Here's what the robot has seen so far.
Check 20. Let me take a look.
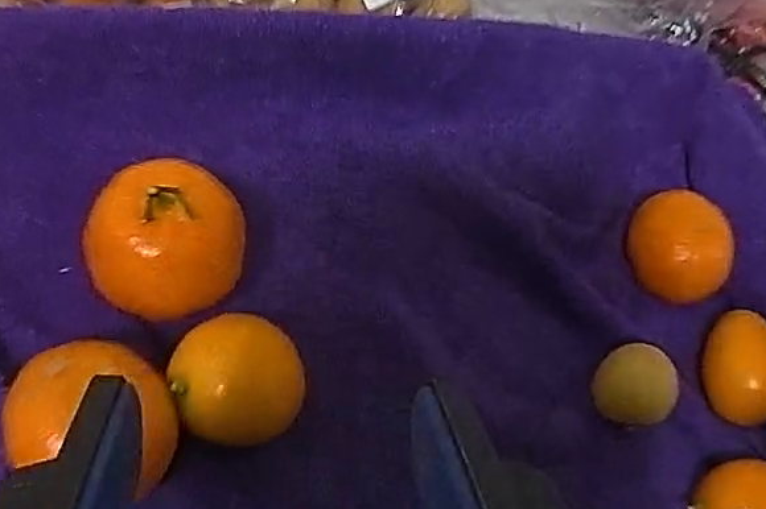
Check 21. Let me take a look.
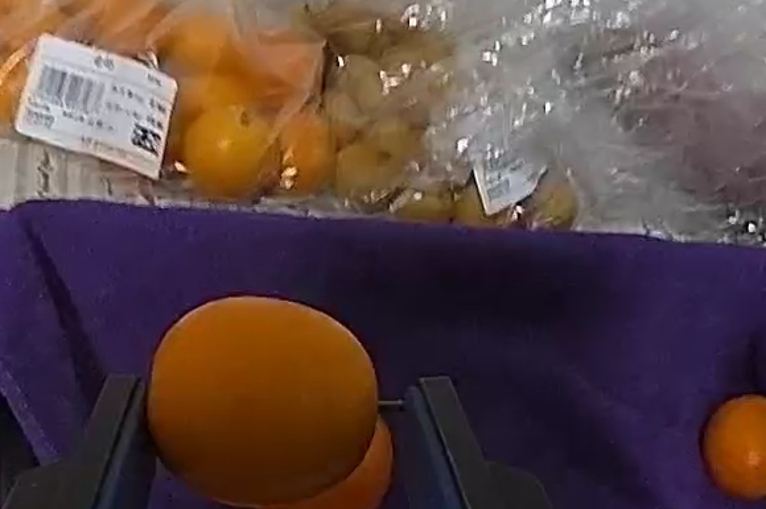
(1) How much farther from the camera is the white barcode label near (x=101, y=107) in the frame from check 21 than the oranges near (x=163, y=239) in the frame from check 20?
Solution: 3.1 inches.
